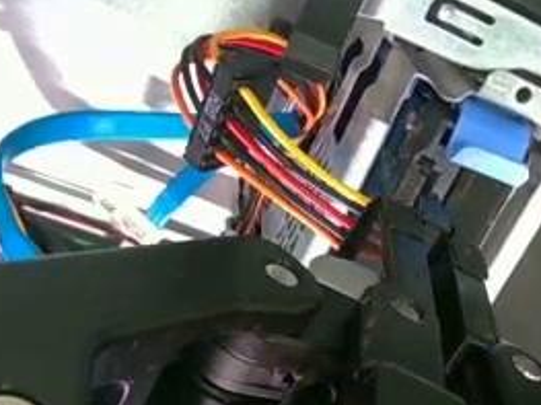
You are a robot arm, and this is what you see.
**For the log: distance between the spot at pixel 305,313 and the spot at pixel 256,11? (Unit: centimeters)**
Roughly 22 centimeters.

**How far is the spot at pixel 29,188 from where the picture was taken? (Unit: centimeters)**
Roughly 33 centimeters.

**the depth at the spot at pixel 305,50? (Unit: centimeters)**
Roughly 15 centimeters.

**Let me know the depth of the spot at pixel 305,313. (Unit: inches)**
Roughly 4 inches.

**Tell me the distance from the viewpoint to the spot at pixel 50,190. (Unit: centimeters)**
Roughly 33 centimeters.

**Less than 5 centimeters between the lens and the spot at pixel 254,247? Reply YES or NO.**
NO.

